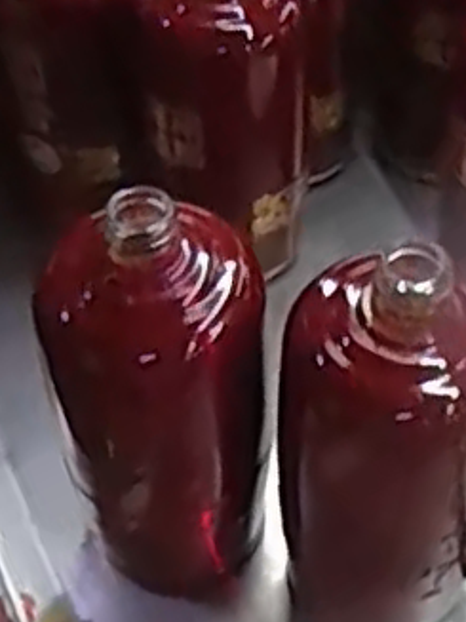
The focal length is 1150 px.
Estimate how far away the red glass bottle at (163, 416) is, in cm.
44.4
